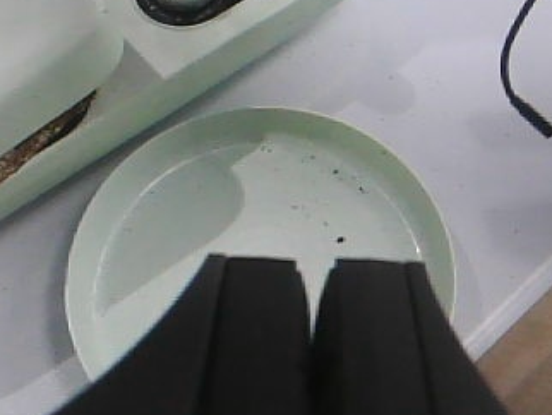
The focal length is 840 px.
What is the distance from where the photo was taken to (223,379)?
0.291ft

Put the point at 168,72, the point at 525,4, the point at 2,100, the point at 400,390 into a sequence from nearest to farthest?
the point at 400,390 < the point at 2,100 < the point at 168,72 < the point at 525,4

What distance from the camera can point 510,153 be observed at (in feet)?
1.523

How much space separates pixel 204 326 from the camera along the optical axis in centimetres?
9.6

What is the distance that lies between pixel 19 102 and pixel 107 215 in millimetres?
88

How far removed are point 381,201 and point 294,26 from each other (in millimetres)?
110

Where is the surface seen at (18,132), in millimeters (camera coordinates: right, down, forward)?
(-111, -32, 368)

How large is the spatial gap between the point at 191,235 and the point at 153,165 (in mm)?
42

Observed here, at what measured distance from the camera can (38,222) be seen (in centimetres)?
43.9

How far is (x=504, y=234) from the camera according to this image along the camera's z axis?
17.32 inches

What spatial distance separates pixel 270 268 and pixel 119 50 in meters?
0.295

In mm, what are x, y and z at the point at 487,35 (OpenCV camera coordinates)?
(130, -105, 504)

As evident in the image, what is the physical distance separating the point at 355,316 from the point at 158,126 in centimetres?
37.5

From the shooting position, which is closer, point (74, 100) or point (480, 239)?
point (74, 100)

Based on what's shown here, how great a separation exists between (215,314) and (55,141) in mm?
310

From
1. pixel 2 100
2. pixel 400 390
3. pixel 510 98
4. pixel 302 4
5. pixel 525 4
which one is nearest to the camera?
pixel 400 390

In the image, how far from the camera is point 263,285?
0.109m

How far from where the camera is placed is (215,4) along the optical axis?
433mm

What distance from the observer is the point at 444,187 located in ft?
1.487

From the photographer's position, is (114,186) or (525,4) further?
(525,4)

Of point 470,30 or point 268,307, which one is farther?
point 470,30

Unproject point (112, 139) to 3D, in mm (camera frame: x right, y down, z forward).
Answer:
(-81, -34, 420)

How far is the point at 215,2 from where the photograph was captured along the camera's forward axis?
0.433 m
